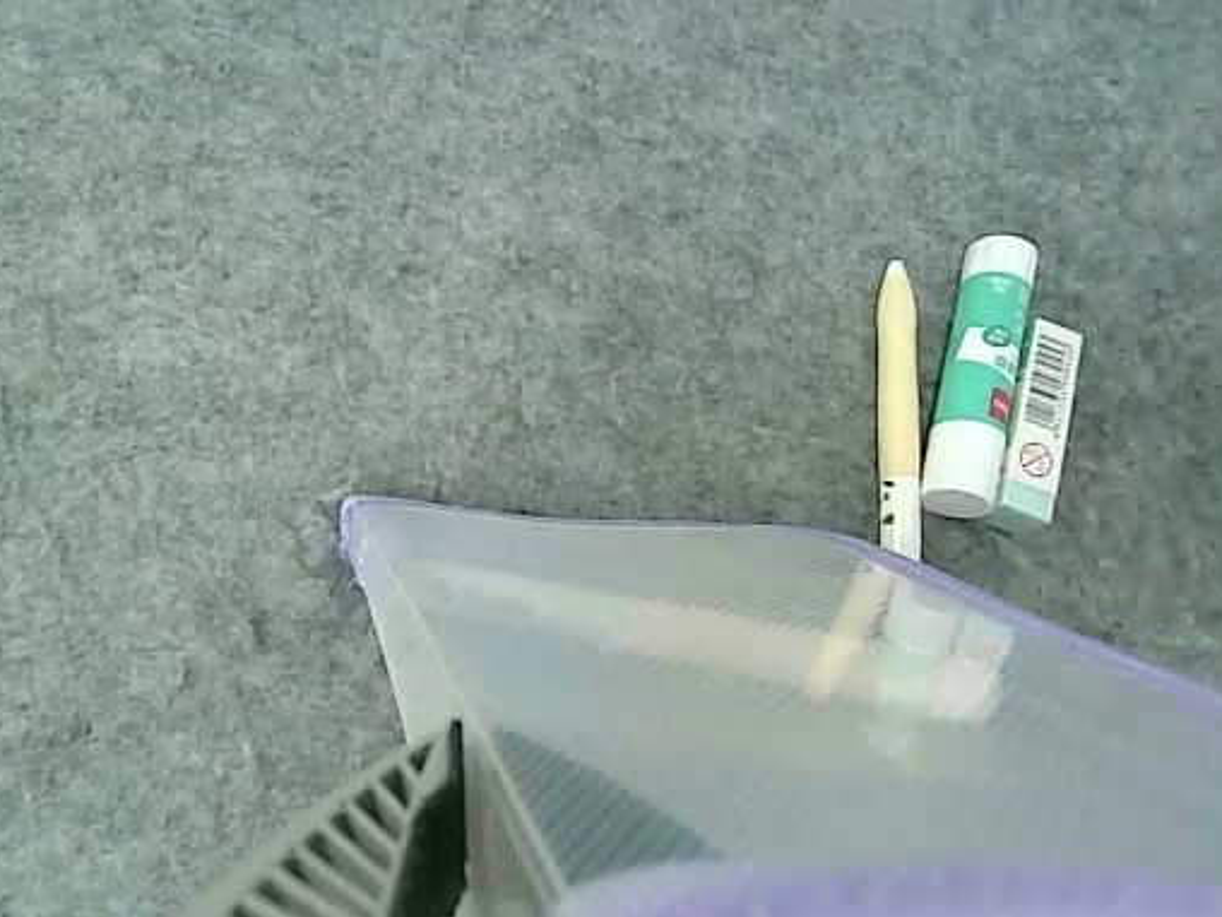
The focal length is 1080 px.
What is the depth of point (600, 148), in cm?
31.0
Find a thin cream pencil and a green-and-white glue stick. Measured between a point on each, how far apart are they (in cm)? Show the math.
Thin cream pencil: at (893, 302), depth ≈ 31.6 cm
Green-and-white glue stick: at (975, 398), depth ≈ 30.3 cm
Gap across the image ≈ 3.5 cm
Depth gap = 31.6 − 30.3 = 1.3 cm
Distance = √(gap across the image² + depth gap²) = √(3.5² + 1.3²) = 3.7 cm
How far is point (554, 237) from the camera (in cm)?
30.1
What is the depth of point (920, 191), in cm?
32.9
